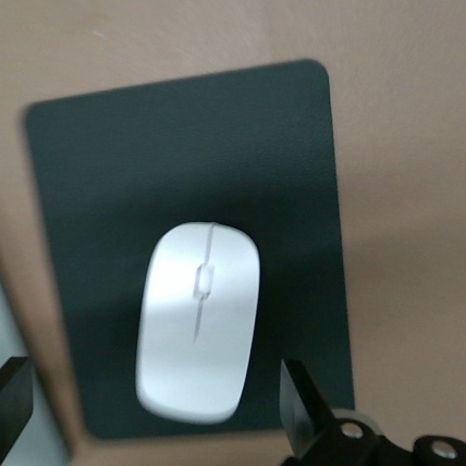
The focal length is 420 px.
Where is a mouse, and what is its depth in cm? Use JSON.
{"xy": [204, 272], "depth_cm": 22.4}
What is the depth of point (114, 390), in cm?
24.5
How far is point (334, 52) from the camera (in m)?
0.20
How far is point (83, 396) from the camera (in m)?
0.25
